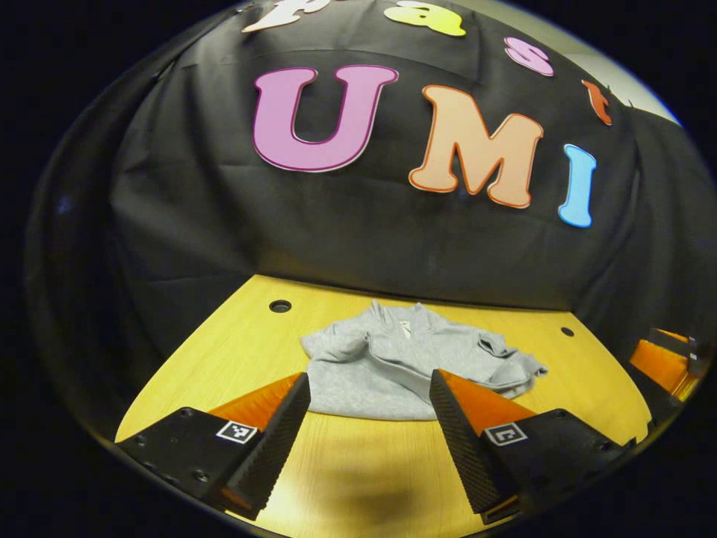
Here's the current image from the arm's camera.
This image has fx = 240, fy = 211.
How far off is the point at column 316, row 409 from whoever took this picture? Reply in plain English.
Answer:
Maybe 274 mm.
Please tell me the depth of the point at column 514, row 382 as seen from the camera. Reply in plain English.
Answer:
I'd say 282 mm.
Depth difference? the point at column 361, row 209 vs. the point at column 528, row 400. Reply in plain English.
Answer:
Something like 225 mm.
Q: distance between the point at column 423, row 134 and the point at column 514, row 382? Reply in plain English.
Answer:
Roughly 565 mm in a straight line.
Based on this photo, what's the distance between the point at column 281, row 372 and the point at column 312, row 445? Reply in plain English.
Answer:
154 mm
